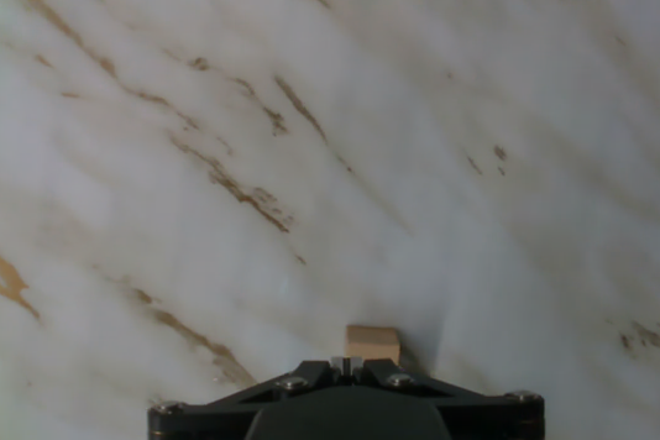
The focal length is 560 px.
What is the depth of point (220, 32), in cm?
32.0
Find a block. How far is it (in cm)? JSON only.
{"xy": [371, 341], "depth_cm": 31.3}
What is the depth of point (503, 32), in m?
0.33
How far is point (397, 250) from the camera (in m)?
0.34
